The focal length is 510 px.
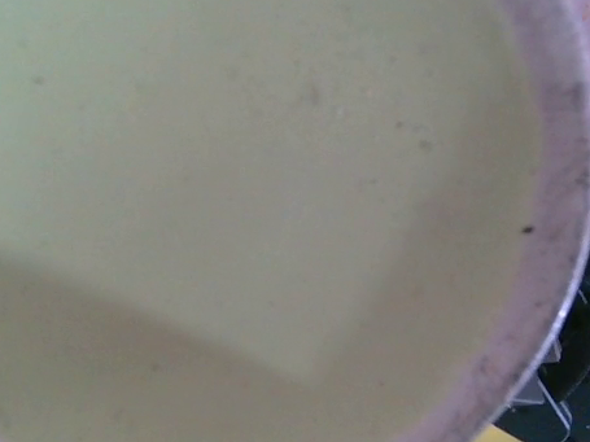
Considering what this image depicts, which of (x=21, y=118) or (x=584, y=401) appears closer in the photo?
(x=21, y=118)

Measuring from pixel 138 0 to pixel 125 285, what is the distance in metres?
0.04

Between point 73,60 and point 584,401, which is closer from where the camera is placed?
point 73,60

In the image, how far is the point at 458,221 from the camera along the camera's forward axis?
6.5cm

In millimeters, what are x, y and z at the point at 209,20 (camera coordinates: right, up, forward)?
(-11, 26, 65)

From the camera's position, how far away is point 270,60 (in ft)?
0.21

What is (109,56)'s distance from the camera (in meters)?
0.07

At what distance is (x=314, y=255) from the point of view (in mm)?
65

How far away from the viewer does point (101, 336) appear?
0.07 meters

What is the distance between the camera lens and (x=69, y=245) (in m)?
0.07

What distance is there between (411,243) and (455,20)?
29 mm

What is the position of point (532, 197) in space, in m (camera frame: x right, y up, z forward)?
(0.030, 0.003, 0.064)

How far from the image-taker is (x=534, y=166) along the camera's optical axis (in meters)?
0.06

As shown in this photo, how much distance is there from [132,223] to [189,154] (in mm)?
12

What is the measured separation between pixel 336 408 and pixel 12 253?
0.149ft

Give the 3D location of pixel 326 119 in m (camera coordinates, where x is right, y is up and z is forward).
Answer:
(0.004, 0.013, 0.065)

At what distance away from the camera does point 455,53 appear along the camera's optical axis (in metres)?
0.07

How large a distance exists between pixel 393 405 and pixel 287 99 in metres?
0.04

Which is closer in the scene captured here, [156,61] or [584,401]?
[156,61]

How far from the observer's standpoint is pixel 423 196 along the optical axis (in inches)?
2.58

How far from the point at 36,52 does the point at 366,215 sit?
1.89 inches
